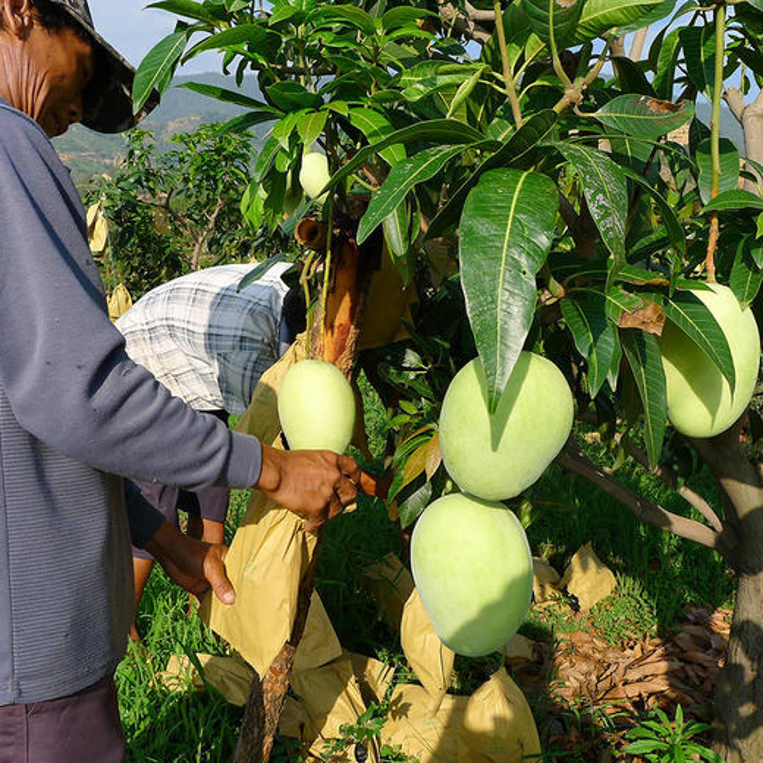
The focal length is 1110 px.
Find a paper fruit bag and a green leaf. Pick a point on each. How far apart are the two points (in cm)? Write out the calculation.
Paper fruit bag: pixel (269, 561), depth: about 132.6 cm
Green leaf: pixel (504, 263), depth: about 95.2 cm
Gap across the image: about 39.6 cm
Depth gap = 132.6 - 95.2 = 37.4 cm
Distance = sqrt(gap across the image^2 + depth gap^2) = sqrt(39.6^2 + 37.4^2) = 54.5 cm
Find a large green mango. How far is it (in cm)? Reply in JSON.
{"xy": [471, 572], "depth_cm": 107.7}
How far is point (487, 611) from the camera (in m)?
1.081
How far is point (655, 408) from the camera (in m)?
1.047
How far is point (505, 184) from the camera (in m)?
0.979
